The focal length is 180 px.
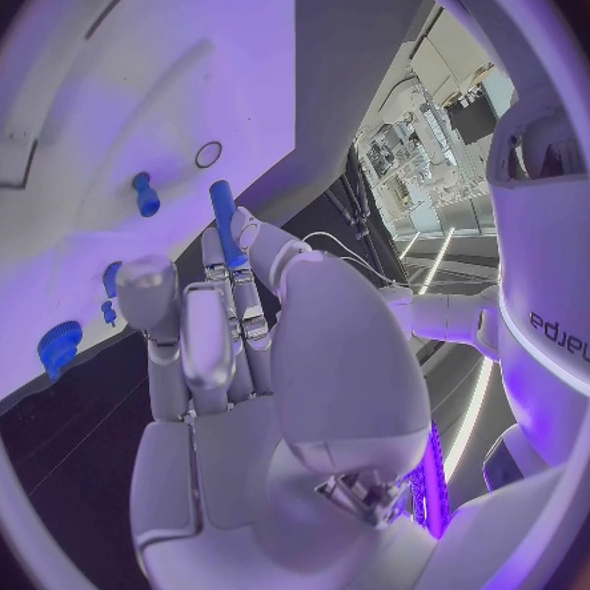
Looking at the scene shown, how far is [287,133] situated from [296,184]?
0.577 feet

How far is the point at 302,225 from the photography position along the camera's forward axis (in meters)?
0.634

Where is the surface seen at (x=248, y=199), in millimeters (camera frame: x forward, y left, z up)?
(239, 67, 110)

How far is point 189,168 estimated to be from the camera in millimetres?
105

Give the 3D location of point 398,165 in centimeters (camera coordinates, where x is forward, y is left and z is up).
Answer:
(270.0, -195.6, 189.9)

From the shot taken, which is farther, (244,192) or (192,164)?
(244,192)

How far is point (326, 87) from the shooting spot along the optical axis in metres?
0.125

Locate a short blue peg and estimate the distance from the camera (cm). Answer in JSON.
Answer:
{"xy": [144, 192], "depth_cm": 7.5}

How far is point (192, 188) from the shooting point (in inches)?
5.00

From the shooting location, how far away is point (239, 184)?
0.183m

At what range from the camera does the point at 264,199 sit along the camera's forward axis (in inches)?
11.20

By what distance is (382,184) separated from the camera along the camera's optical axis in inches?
119.74

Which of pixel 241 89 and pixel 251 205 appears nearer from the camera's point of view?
pixel 241 89

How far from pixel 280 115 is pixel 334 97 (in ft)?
0.246

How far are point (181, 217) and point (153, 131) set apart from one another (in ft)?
0.324

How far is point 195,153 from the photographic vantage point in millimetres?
98

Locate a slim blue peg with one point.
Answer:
(224, 223)

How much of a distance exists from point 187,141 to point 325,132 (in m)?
0.199
